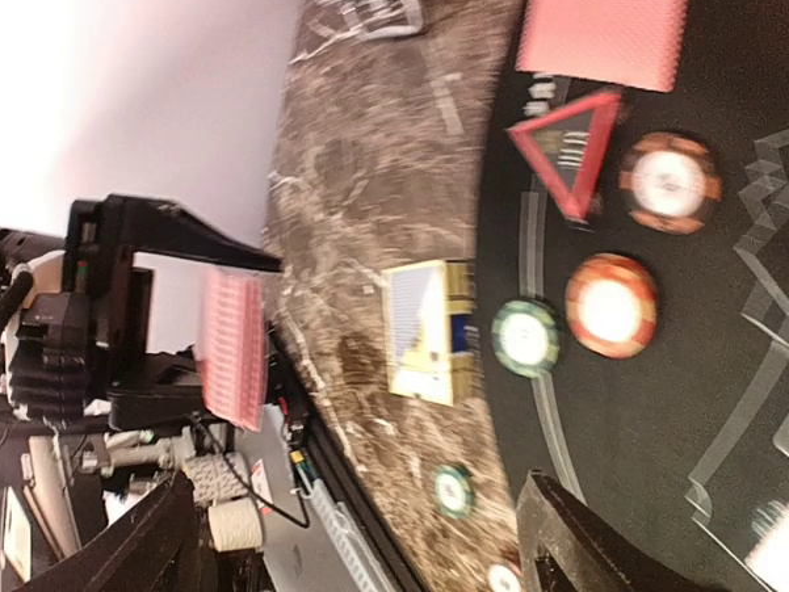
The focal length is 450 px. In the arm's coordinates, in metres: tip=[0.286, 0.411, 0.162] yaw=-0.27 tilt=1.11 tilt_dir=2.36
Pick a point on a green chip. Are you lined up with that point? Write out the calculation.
Green chip: at (524, 330)
Where the gripper would land, going straight down: (649, 394)
Error right in the picture ≈ -0.072 m
Error up in the picture ≈ 0.025 m
Picture right, in the arm's axes = (cos(yaw), sin(yaw)) = (cos(-0.27), sin(-0.27)) = (0.964, -0.267)
Picture up, in the arm's axes = (-sin(yaw), cos(yaw)) = (0.267, 0.964)
Move = error right × picture right + error up × picture up = -0.072 × (0.964, -0.267) + 0.025 × (0.267, 0.964) = (-0.063, 0.043) m
Target = tip + move = (0.286, 0.411) + (-0.063, 0.043) = (0.223, 0.454) m
Length of the move = √((-0.063)² + 0.043²) = 0.076 m
Lined up (within 0.02 m)? 0.076 ≥ 0.02, so no
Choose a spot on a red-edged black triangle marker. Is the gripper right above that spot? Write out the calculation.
Red-edged black triangle marker: at (562, 145)
Where the gripper would land, going straight down: (649, 394)
Error right in the picture ≈ -0.038 m
Error up in the picture ≈ 0.116 m
Picture right, in the arm's axes = (cos(yaw), sin(yaw)) = (cos(-0.27), sin(-0.27)) = (0.964, -0.267)
Picture up, in the arm's axes = (-sin(yaw), cos(yaw)) = (0.267, 0.964)
Move = error right × picture right + error up × picture up = -0.038 × (0.964, -0.267) + 0.116 × (0.267, 0.964) = (-0.006, 0.122) m
Target = tip + move = (0.286, 0.411) + (-0.006, 0.122) = (0.280, 0.533) m
Length of the move = √((-0.006)² + 0.122²) = 0.122 m
Lined up (within 0.02 m)? 0.122 ≥ 0.02, so no
